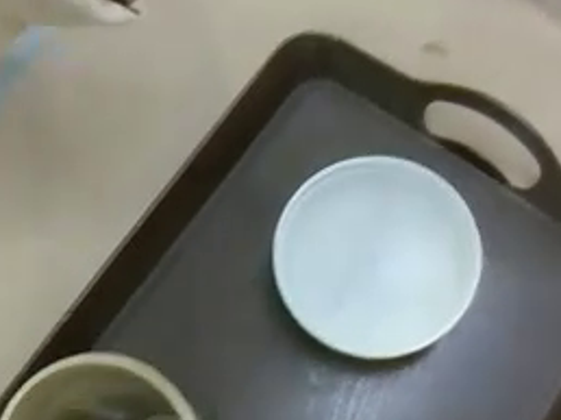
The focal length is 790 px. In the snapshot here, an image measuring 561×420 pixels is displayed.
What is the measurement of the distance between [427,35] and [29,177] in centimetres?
28.8

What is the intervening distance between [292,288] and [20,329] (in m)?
0.173

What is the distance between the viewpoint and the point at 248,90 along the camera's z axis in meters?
0.497

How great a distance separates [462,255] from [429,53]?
0.156 meters

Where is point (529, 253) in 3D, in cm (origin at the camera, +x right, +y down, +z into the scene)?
(15.8, 2.6, 48.1)

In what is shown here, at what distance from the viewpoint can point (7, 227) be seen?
49.2cm

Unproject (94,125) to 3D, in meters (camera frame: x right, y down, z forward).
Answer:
(-0.123, -0.057, 0.513)

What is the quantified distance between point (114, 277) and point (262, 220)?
98 mm

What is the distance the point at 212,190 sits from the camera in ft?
1.624

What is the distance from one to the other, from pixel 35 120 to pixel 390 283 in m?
0.260

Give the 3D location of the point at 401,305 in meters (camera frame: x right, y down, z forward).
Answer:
(0.069, 0.054, 0.442)

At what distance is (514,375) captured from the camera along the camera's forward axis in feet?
1.500

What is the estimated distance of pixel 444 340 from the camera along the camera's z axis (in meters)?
0.464

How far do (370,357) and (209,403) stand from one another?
0.325ft

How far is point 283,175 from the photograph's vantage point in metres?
0.497

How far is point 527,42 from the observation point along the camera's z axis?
1.742 feet

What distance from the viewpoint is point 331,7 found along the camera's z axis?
54.1 cm

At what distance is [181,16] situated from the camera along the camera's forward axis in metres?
0.539
